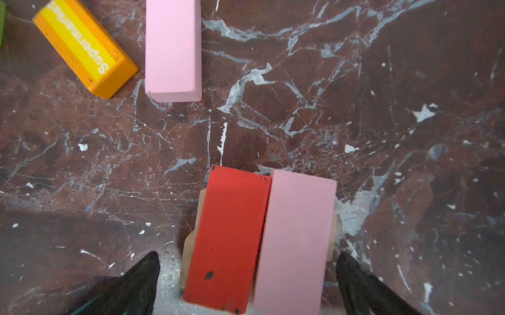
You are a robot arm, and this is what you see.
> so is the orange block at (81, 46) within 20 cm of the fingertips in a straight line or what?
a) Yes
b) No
a) Yes
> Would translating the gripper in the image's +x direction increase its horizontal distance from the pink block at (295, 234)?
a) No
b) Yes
a) No
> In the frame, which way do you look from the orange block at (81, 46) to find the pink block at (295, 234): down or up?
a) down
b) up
a) down
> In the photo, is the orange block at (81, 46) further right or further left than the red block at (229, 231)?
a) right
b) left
b) left
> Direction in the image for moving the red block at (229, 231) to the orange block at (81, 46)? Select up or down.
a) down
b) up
b) up
